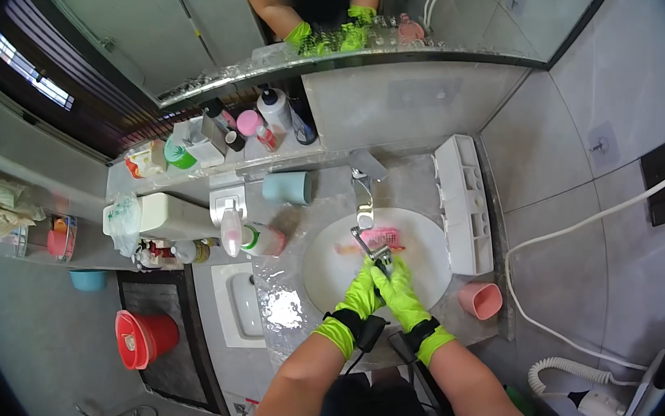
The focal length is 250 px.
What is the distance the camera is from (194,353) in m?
1.268

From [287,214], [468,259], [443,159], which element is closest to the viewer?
[468,259]

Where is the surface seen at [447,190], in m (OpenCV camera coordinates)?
(0.268, -0.038, 0.535)

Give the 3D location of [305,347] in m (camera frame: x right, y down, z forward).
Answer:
(-0.046, 0.232, 0.367)

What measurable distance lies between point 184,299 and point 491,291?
1.620 m

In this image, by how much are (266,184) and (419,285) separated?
474mm

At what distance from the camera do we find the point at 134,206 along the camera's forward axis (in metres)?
0.583

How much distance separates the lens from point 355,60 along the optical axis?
0.252m

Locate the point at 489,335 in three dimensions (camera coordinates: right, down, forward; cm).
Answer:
(41.2, 34.9, 50.6)

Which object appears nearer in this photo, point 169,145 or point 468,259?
point 468,259

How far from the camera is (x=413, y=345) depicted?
39.6cm

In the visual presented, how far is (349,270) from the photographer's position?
0.703m

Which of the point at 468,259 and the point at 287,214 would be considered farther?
the point at 287,214

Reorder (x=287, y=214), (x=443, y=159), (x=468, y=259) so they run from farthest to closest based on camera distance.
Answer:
(x=287, y=214)
(x=443, y=159)
(x=468, y=259)

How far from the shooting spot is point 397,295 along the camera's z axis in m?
0.457

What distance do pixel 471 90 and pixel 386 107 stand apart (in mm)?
169

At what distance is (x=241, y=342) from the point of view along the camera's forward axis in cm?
130.6

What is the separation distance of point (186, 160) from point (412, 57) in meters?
0.565

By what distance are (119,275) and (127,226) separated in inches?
56.17

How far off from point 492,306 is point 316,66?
57.1 cm

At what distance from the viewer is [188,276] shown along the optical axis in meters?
1.343

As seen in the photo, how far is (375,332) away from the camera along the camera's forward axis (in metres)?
0.404
